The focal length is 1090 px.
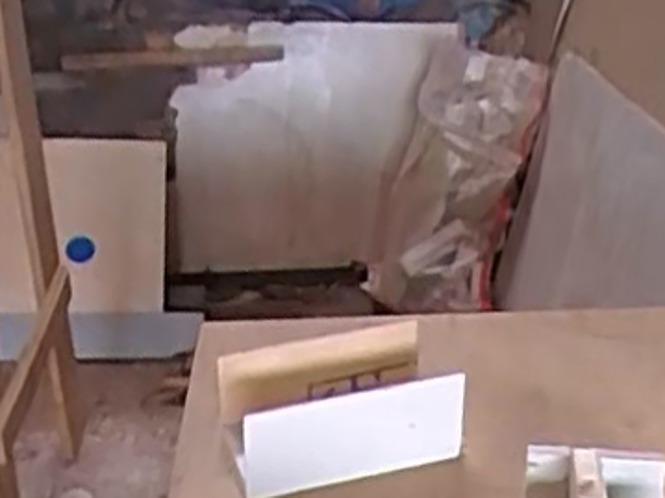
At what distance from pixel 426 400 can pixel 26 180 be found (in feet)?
4.34

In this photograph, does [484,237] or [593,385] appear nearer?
[593,385]

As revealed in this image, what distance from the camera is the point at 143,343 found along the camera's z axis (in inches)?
87.99

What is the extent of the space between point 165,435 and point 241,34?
81.5cm

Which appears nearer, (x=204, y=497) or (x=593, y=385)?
(x=204, y=497)

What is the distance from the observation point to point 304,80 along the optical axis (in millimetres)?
2271

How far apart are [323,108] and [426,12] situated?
502 millimetres

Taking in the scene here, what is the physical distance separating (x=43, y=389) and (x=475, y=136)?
2.991 ft

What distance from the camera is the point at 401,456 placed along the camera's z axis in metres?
0.71

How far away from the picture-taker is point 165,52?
2239mm

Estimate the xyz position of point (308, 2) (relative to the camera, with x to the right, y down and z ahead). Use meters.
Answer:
(-0.051, -0.529, 2.339)

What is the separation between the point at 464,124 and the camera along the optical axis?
6.961 ft

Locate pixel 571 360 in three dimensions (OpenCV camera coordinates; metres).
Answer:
(0.186, 0.087, 0.837)

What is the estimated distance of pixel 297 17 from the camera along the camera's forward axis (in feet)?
7.53

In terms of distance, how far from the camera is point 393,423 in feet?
2.29

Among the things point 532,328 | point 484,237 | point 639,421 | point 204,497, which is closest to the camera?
point 204,497

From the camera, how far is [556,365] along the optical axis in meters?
0.83

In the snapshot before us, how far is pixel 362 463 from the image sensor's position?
703 millimetres

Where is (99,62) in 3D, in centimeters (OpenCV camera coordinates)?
(-43.7, -35.5, 211.4)

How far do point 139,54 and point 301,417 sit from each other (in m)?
1.68

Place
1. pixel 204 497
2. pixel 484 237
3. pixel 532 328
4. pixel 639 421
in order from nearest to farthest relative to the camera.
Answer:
pixel 204 497 < pixel 639 421 < pixel 532 328 < pixel 484 237

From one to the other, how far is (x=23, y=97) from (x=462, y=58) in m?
0.87
